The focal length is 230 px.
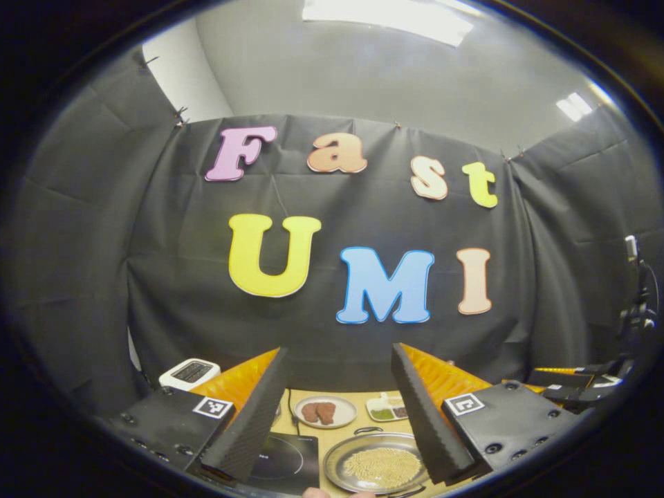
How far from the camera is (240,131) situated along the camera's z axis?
3.102 ft

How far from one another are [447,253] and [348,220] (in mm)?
446

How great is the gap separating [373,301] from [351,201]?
0.453m

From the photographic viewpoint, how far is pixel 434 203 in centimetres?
89.6

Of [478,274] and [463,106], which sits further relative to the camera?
[463,106]

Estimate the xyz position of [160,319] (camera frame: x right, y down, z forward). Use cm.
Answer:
(-74.8, 34.2, 70.2)

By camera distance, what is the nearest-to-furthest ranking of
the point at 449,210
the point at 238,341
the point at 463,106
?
the point at 238,341, the point at 449,210, the point at 463,106

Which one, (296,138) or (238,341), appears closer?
(238,341)

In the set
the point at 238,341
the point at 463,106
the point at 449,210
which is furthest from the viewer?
the point at 463,106

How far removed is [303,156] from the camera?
0.925 metres

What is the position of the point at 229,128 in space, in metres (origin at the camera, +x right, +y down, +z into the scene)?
(-0.553, -0.737, 0.937)

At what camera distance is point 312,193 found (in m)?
0.878

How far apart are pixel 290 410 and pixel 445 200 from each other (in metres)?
1.166

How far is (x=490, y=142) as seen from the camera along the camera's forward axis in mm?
1865

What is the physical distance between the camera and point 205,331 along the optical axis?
0.729 metres

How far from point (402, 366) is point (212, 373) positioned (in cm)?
69.5

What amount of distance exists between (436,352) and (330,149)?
1.138 m

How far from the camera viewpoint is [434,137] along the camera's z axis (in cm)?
102.6

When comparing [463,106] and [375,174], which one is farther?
[463,106]

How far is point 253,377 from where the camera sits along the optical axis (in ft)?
0.334

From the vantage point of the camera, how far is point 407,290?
0.797 m

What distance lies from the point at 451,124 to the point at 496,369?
8.698 feet

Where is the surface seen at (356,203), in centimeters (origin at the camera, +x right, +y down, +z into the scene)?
(9.9, -20.9, 87.6)
